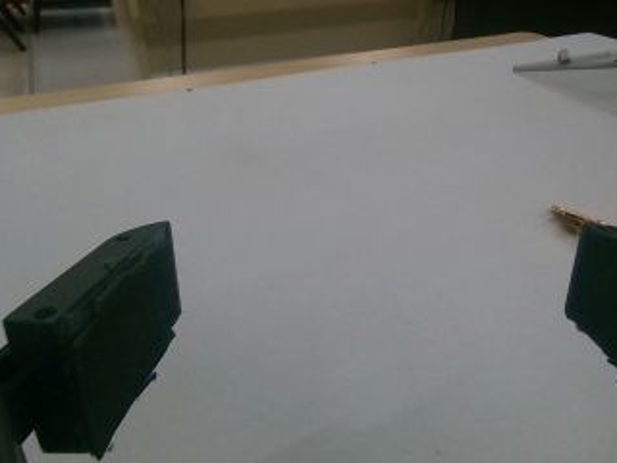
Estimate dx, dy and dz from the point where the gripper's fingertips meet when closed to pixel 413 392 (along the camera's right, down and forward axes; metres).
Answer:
(0.022, 0.049, 0.032)

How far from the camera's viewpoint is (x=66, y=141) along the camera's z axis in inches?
11.45

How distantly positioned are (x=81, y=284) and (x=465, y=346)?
140 millimetres

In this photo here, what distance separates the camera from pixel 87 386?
0.064 m

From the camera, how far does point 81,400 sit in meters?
0.063

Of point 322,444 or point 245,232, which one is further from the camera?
point 245,232

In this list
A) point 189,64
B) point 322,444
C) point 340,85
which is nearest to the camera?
point 322,444

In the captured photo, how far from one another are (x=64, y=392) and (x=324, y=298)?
12.5cm

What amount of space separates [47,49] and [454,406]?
3.198 metres

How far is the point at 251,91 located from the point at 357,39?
138.7 cm

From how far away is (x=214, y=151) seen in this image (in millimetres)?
284

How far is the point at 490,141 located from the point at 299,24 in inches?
54.12

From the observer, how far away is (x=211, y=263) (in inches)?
7.74

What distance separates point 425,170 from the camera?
0.888 feet

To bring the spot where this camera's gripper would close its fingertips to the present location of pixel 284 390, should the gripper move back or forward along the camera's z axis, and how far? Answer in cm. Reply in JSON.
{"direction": "forward", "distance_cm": 3.3}

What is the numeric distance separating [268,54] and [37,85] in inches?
52.12

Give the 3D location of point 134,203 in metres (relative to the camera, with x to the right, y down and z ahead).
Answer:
(-0.096, -0.015, 0.234)

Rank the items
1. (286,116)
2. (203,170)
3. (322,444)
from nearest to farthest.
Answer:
1. (322,444)
2. (203,170)
3. (286,116)

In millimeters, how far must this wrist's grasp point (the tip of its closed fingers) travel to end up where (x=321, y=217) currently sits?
116

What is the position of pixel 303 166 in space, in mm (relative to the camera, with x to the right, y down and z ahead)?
(-3, -42, 271)

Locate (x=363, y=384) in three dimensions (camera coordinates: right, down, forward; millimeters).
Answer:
(20, 54, 147)

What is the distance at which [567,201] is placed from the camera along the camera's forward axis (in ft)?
0.805

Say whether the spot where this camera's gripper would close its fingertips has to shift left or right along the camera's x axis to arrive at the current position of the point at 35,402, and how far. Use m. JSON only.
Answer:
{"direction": "left", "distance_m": 0.055}

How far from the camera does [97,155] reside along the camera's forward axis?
0.909ft

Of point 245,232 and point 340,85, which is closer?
point 245,232

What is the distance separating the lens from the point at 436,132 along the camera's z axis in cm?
31.8

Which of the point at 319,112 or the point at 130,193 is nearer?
the point at 130,193
